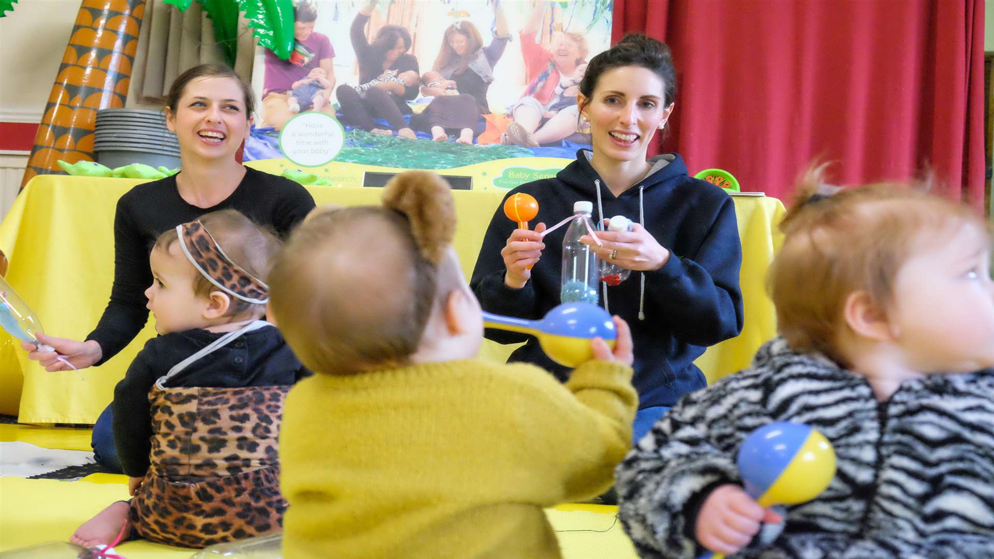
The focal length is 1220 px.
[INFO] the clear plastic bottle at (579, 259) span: 20 centimetres
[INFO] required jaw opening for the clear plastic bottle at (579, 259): 7 centimetres
